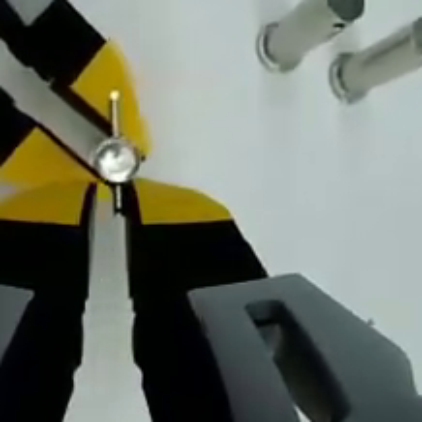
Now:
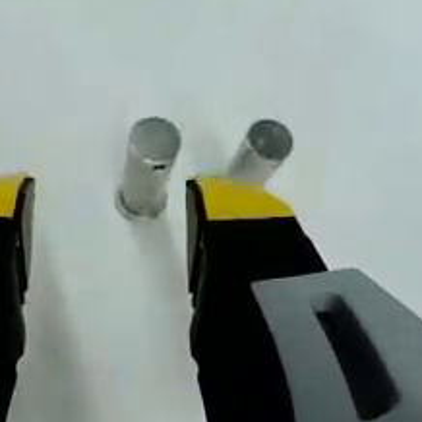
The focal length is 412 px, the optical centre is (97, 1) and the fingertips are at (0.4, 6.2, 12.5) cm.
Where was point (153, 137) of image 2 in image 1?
out of view
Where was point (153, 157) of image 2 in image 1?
[339, 14]
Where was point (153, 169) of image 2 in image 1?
[333, 26]
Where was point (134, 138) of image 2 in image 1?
out of view
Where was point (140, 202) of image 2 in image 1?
[282, 53]
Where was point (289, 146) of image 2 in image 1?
out of view
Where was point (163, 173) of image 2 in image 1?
[338, 31]
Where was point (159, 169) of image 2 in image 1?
[338, 27]
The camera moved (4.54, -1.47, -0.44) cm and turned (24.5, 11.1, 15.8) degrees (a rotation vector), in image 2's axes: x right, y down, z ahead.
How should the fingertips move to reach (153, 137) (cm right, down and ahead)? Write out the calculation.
Same point in image 1: out of view, so can't triangulate
Depth: about 14.2 cm
Right of the camera: about 2.0 cm
Down from the camera: about 4.9 cm
From the fingertips = (right, down, depth) - fingertips = (2.0, 4.9, 14.2) - (0.4, 6.2, 12.5) = (1.6, -1.3, 1.7) cm
Between the fingers? no
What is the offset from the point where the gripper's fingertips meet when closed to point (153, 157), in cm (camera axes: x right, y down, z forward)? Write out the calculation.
Same point in image 1: (339, 14)
Lens distortion: too large to triangulate
Depth: about 13.7 cm
Right of the camera: about 2.0 cm
Down from the camera: about 5.5 cm
From the fingertips = (right, down, depth) - fingertips = (2.0, 5.5, 13.7) - (0.4, 6.2, 12.5) = (1.6, -0.7, 1.2) cm
Between the fingers? maybe
